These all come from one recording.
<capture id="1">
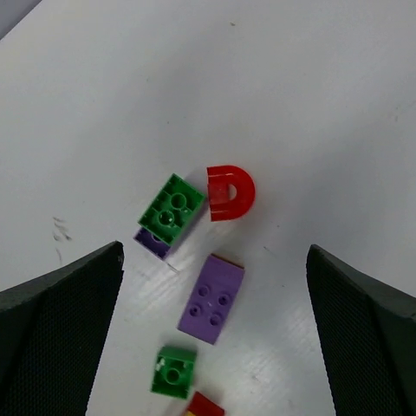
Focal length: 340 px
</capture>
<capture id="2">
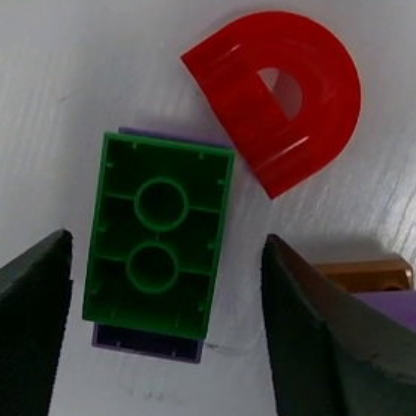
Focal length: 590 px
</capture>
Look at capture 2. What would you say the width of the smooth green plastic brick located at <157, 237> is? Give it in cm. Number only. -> 3.2
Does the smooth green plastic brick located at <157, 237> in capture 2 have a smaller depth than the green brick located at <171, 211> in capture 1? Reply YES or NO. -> YES
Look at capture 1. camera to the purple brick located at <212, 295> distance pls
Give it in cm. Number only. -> 25.0
